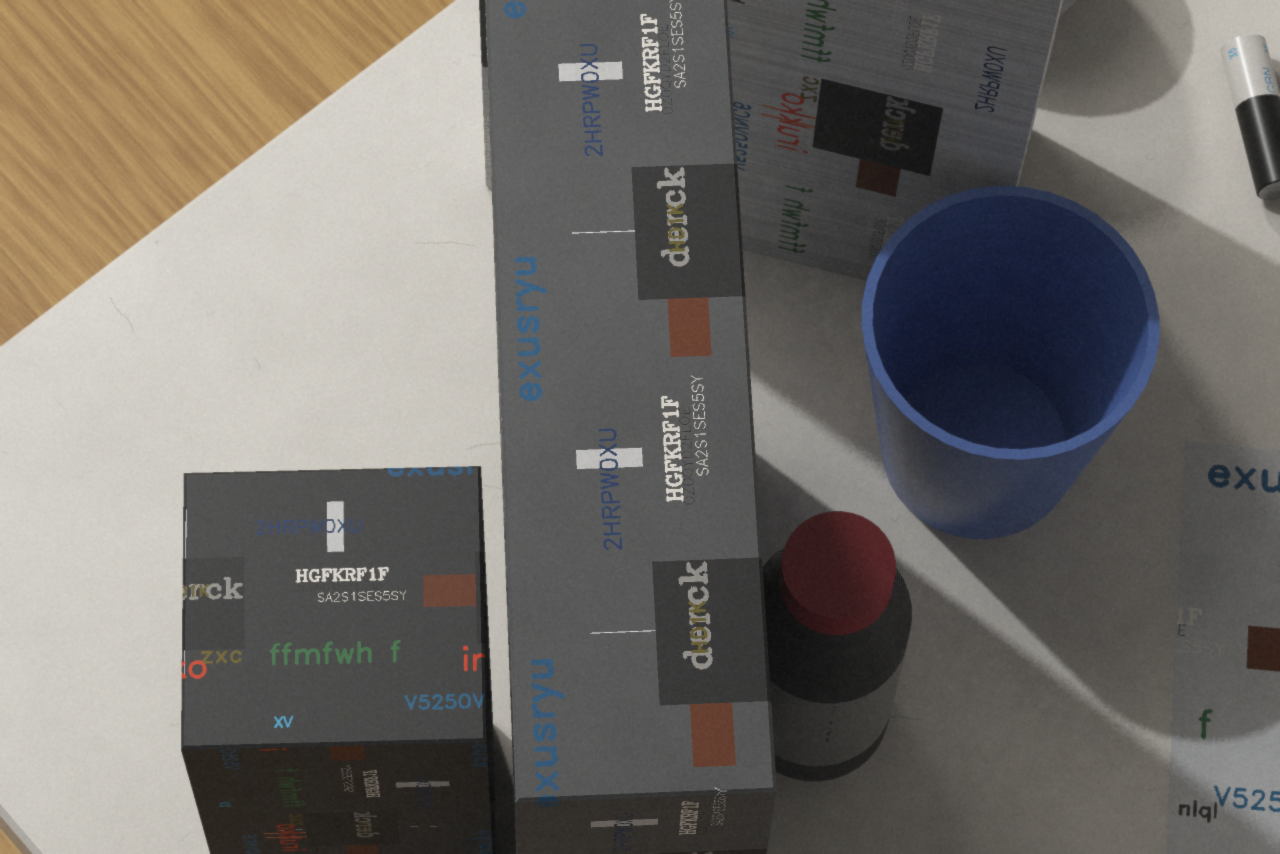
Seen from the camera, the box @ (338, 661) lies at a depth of 97 cm.
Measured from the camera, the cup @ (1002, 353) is 122 cm away.
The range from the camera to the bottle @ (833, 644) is 109 cm.
